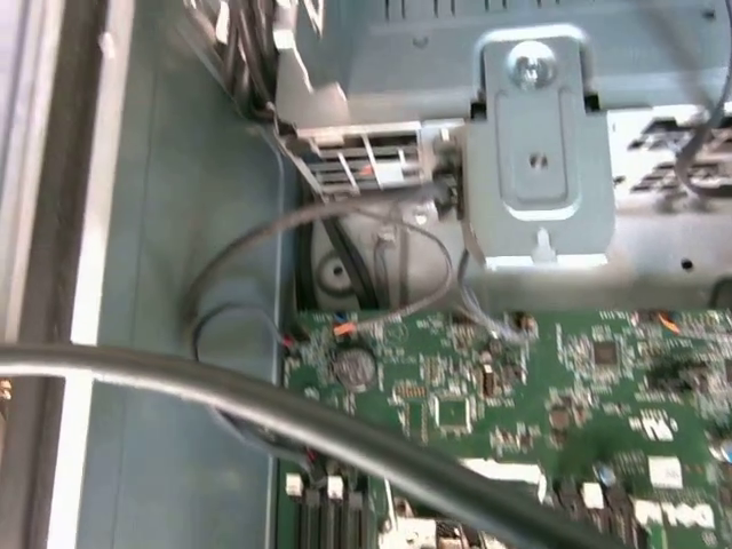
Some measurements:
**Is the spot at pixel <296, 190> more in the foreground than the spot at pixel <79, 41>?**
no

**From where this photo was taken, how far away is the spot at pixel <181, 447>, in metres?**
That's 0.148 meters.

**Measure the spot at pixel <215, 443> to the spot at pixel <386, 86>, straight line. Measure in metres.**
Around 0.148 meters.

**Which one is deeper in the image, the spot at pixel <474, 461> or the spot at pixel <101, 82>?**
The spot at pixel <474, 461>, it's more distant.

